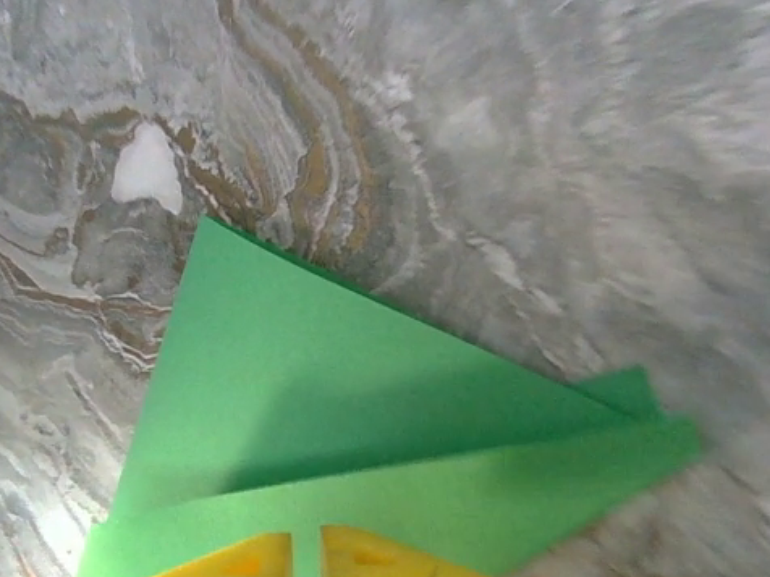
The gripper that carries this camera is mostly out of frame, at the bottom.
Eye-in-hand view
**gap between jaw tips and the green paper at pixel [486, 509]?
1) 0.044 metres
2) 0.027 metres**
2

